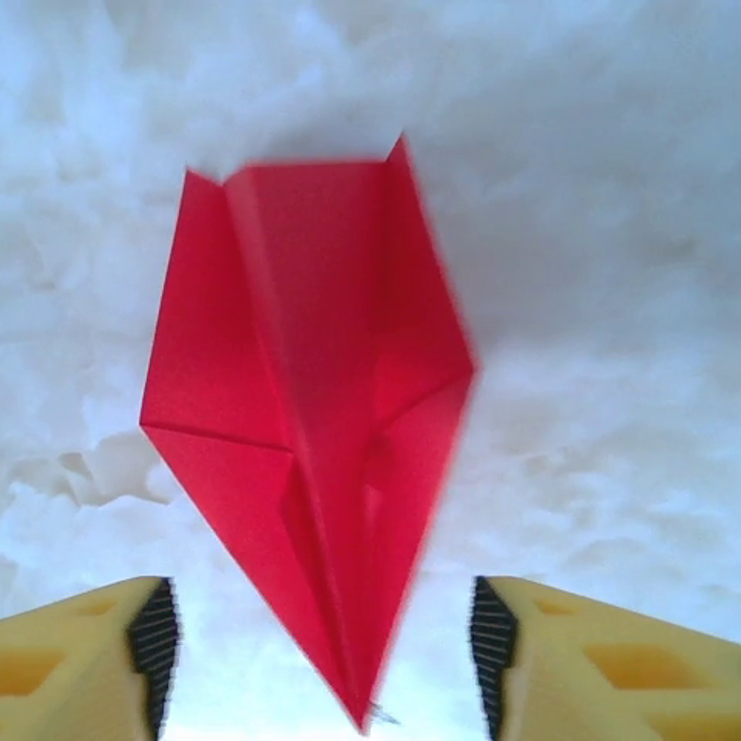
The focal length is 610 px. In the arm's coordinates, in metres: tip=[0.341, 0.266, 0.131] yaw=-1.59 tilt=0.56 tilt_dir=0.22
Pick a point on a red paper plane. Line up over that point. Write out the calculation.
Red paper plane: at (307, 388)
Spot straight below the gripper: (367, 520)
Offset right in the picture ≈ -0.017 m
Offset up in the picture ≈ 0.041 m
Picture right, in the arm's axes = (cos(yaw), sin(yaw)) = (cos(-1.59), sin(-1.59)) = (-0.019, -1.000)
Picture up, in the arm's axes = (-sin(yaw), cos(yaw)) = (1.000, -0.019)
Move = offset right × picture right + offset up × picture up = -0.017 × (-0.019, -1.000) + 0.041 × (1.000, -0.019) = (0.041, 0.016) m
New position = tip + move = (0.341, 0.266) + (0.041, 0.016) = (0.382, 0.282) m
Distance to move = √(0.041² + 0.016²) = 0.044 m
Already lined up (within 0.02 m)? 0.044 ≥ 0.02, so no
